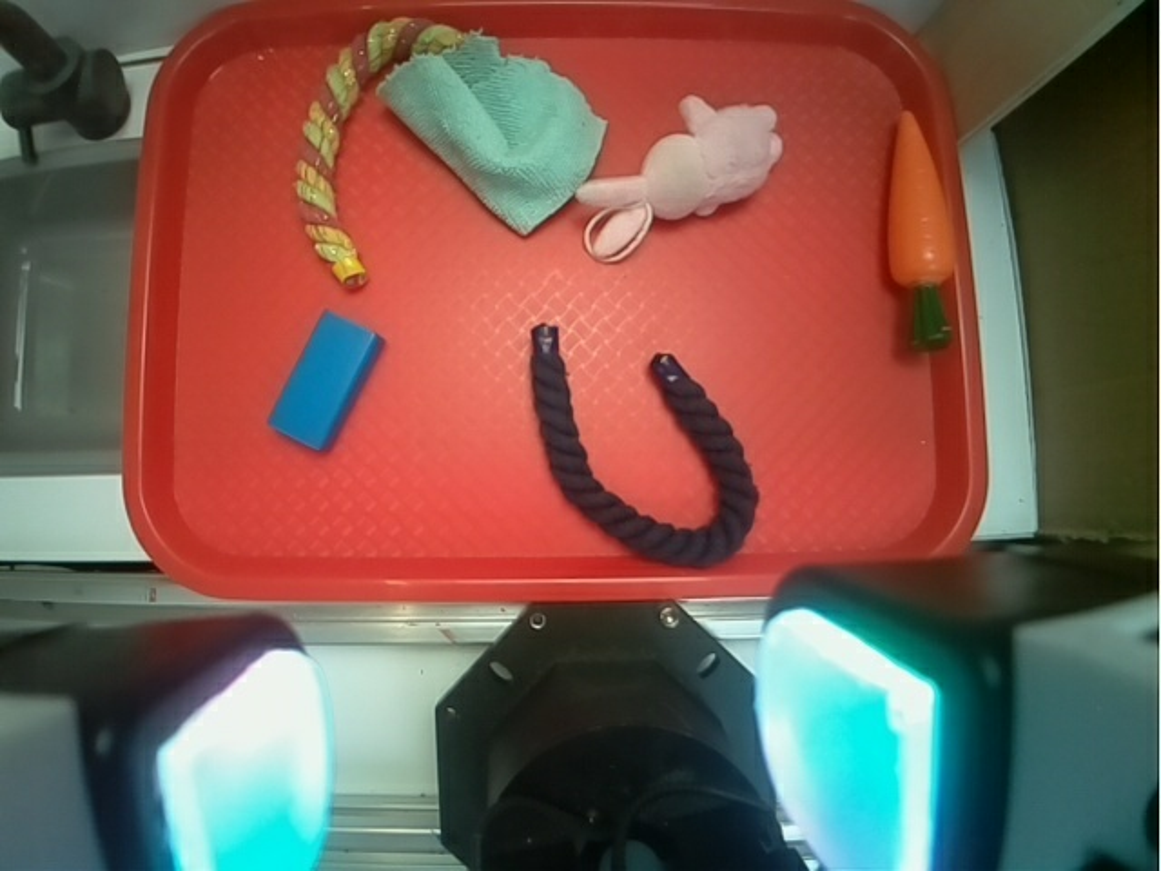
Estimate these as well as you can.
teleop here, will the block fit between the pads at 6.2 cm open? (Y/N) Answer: Y
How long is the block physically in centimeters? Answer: 6.2
